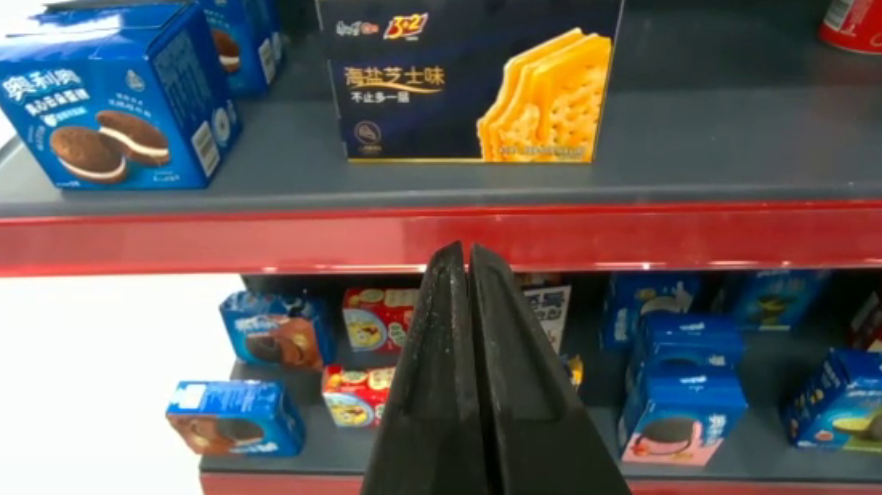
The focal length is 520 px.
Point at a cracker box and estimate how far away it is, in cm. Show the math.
Pixel: (470, 72)
Edges: (332, 79), (606, 79)
Size in the image = 606 - 332 = 274 px
True size ≈ 12.0 cm
Depth = focal length × true size / size in the image = 520 × 12.0 / 274 = 22.8 cm
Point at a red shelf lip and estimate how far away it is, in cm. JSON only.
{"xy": [818, 233], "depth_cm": 23.5}
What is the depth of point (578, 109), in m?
0.24
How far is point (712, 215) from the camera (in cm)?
22.7
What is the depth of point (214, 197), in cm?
22.6
